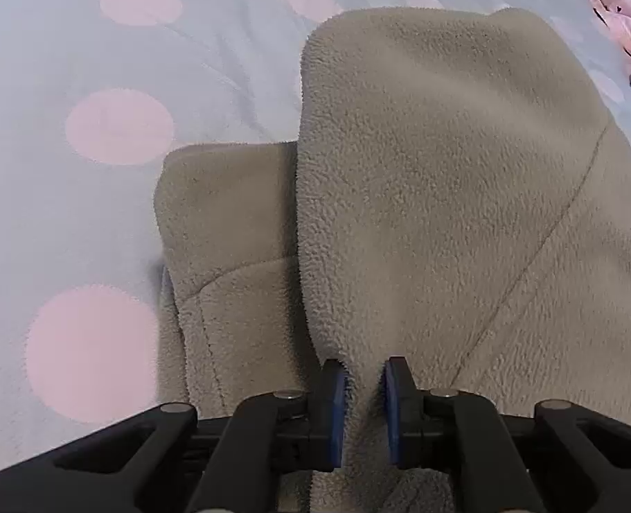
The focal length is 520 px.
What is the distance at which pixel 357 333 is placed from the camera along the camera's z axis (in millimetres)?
143

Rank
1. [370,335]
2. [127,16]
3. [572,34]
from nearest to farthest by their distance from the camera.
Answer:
1. [370,335]
2. [127,16]
3. [572,34]

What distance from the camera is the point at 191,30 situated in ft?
1.275

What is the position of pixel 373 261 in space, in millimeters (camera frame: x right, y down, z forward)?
(17, 2, 153)

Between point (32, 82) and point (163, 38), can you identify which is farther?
point (163, 38)

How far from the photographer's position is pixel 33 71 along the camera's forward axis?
310 mm

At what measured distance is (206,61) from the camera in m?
0.373

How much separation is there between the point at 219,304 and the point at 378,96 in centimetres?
8.7

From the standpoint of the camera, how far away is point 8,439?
196mm

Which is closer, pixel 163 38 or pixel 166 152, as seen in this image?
pixel 166 152

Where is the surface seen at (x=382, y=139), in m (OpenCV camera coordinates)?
(0.021, -0.037, 0.162)

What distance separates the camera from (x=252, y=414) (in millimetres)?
99

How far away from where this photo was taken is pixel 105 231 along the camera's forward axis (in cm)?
27.1

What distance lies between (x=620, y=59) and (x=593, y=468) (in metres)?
0.941

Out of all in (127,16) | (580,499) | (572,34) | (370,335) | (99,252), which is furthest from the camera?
(572,34)

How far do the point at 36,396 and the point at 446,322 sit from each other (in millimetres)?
187

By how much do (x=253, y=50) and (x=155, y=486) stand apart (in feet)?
1.265

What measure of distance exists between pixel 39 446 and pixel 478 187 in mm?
211

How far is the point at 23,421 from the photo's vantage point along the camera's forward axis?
20.3cm

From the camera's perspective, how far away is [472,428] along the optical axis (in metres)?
0.087

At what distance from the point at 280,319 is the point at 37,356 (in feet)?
0.457

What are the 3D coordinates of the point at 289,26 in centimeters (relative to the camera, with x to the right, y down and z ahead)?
(-2.7, -20.6, 43.6)

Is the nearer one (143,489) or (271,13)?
(143,489)
